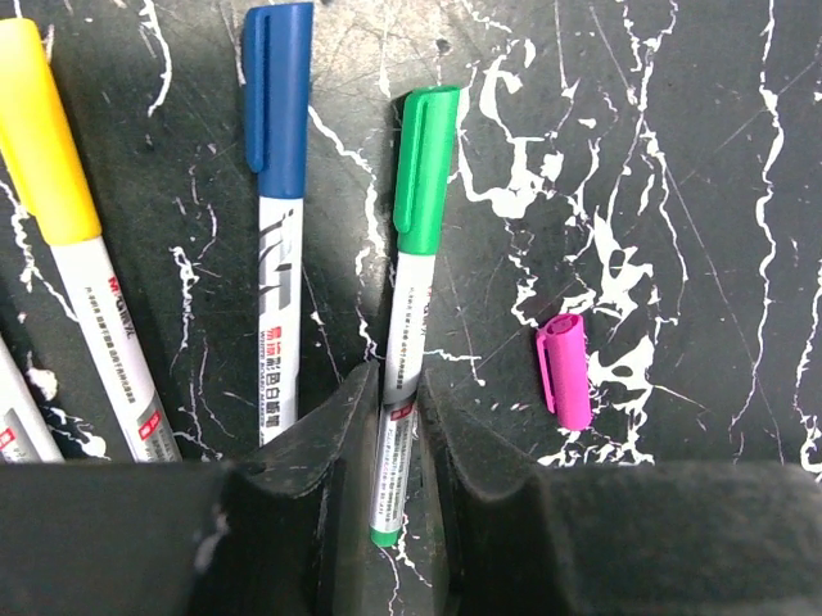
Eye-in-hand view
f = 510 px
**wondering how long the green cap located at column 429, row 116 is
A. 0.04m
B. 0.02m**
A. 0.04m

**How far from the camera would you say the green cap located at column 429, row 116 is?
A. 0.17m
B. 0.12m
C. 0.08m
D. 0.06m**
B. 0.12m

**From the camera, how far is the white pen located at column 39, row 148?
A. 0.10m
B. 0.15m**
A. 0.10m

